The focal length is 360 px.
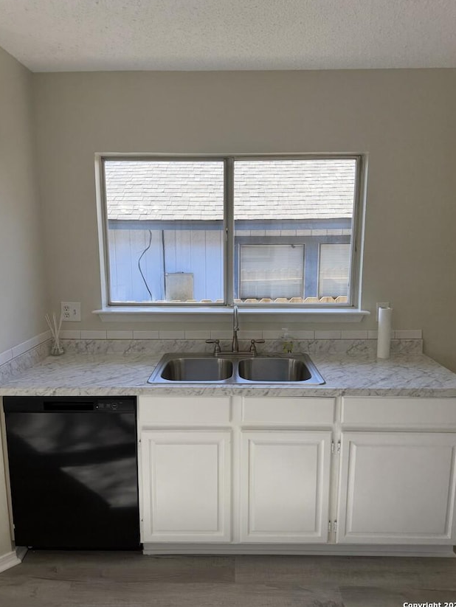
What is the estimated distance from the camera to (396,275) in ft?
7.35

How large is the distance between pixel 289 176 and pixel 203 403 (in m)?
1.46

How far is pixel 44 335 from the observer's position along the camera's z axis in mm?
2222

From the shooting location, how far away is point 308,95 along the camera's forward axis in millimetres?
2100

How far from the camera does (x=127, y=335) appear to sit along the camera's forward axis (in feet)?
7.57

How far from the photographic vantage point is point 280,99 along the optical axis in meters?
2.11

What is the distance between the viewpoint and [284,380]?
221 centimetres

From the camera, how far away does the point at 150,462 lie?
1.79 meters

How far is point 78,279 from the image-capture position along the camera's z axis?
227cm

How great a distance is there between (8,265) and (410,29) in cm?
228

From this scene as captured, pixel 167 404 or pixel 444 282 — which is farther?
pixel 444 282

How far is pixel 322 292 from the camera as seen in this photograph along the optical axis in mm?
2351

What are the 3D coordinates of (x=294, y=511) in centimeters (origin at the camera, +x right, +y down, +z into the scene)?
(33, 104, 181)

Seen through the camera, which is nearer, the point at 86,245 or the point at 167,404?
the point at 167,404

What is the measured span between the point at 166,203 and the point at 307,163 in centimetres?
91

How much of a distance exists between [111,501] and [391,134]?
2.53 m

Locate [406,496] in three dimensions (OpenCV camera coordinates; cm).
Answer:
(89, 96, 180)

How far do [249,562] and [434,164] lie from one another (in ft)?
7.95

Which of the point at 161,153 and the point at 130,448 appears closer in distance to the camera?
the point at 130,448

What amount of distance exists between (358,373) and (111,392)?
1.27 metres

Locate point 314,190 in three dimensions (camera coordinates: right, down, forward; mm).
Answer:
(541, -704, 2265)
